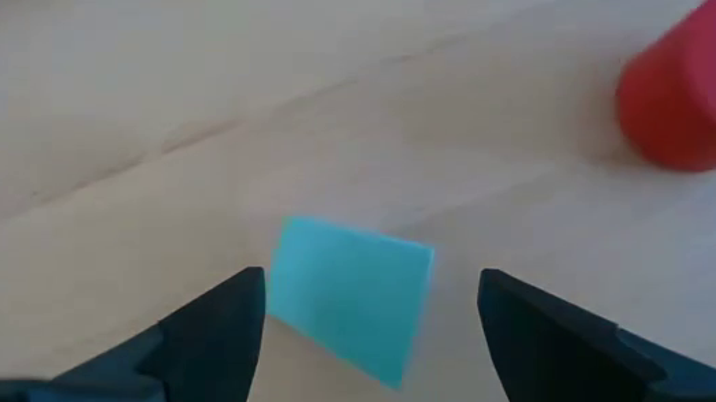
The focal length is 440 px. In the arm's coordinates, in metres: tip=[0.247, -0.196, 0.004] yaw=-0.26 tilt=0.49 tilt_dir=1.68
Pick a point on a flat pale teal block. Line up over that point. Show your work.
Flat pale teal block: pixel (350, 300)
Going straight down, the gripper lands at: (376, 281)
Error right in the image ≈ -0.006 m
Error up in the image ≈ -0.004 m
Image right, in the arm's axes = (cos(yaw), sin(yaw)) = (cos(-0.26), sin(-0.26)) = (0.966, -0.257)
Image up, in the arm's axes = (-sin(yaw), cos(yaw)) = (0.257, 0.966)
Move = error right × image right + error up × image up = -0.006 × (0.966, -0.257) + (-0.004) × (0.257, 0.966) = (-0.007, -0.002) m
New position = tip + move = (0.247, -0.196) + (-0.007, -0.002) = (0.240, -0.198) m
Length of the move = √((-0.007)² + (-0.002)²) = 0.007 m
Lined up to begin with (within 0.02 m)? 0.007 < 0.02, so yes
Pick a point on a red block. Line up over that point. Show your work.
Red block: pixel (700, 95)
Going straight down, the gripper lands at: (376, 281)
Error right in the image ≈ 0.069 m
Error up in the image ≈ 0.040 m
Image right, in the arm's axes = (cos(yaw), sin(yaw)) = (cos(-0.26), sin(-0.26)) = (0.966, -0.257)
Image up, in the arm's axes = (-sin(yaw), cos(yaw)) = (0.257, 0.966)
Move = error right × image right + error up × image up = 0.069 × (0.966, -0.257) + 0.040 × (0.257, 0.966) = (0.077, 0.021) m
New position = tip + move = (0.247, -0.196) + (0.077, 0.021) = (0.324, -0.175) m
Length of the move = √(0.077² + 0.021²) = 0.080 m
Lined up to begin with (within 0.02 m)? 0.080 ≥ 0.02, so no
